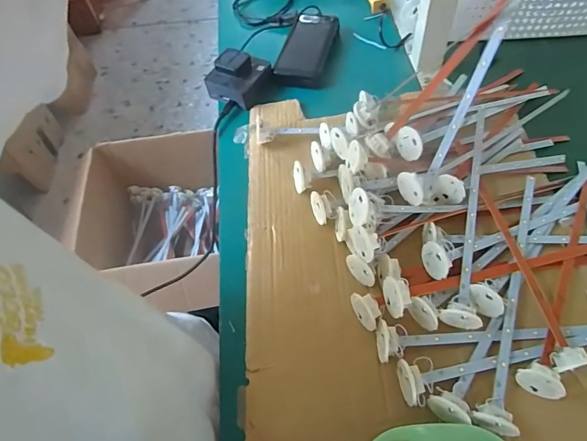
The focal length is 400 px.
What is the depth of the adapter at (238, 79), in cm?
58.2
